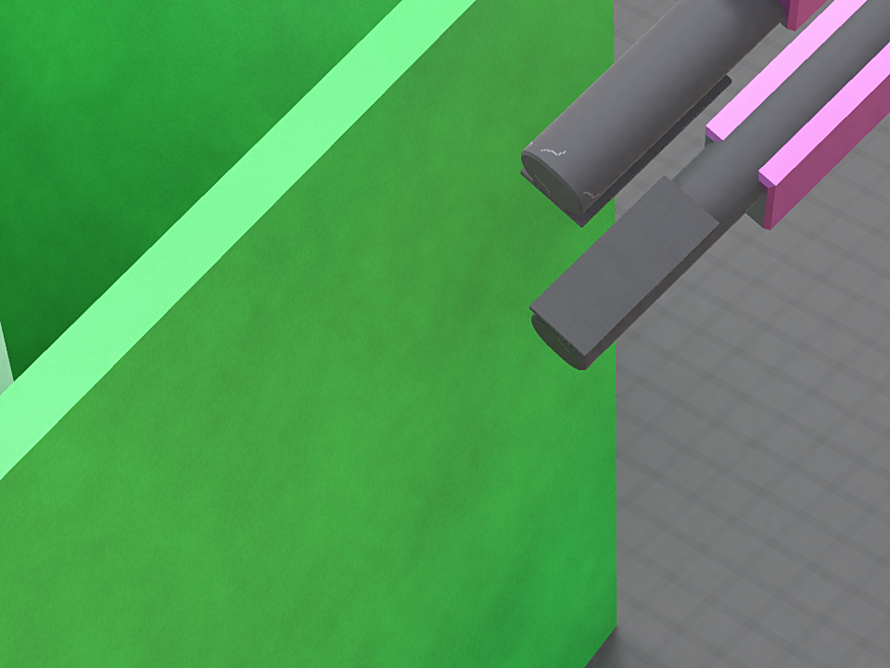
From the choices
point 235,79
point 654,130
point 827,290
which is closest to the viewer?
point 654,130

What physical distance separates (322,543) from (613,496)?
0.141m

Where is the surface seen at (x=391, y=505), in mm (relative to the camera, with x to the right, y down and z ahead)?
(-11, 34, 633)

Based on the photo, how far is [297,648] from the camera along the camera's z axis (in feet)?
2.027

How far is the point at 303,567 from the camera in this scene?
0.608 m

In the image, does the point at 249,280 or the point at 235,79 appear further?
the point at 235,79

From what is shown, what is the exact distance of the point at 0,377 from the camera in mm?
674

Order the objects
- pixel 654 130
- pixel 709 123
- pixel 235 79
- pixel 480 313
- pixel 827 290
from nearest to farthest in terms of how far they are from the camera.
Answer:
pixel 654 130, pixel 709 123, pixel 480 313, pixel 235 79, pixel 827 290

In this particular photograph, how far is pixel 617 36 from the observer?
93.9 cm

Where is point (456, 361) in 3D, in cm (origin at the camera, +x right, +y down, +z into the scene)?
(0.2, 0.5, 63.7)

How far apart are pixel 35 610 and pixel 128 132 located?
0.753 ft

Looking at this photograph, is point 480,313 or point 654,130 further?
point 480,313

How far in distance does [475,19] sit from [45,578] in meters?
0.138

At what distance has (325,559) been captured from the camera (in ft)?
2.019

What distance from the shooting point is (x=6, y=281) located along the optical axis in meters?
0.801

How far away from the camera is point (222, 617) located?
58.6cm

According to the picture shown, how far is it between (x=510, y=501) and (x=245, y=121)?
0.105 meters

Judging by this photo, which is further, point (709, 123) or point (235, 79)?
point (235, 79)

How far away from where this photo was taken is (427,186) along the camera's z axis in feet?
1.964

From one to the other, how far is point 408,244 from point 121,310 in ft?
0.277

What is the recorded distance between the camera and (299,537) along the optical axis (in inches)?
23.71

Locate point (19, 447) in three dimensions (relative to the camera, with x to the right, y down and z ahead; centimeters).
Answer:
(-6.8, 1.8, 50.7)

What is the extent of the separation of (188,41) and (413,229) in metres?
0.125
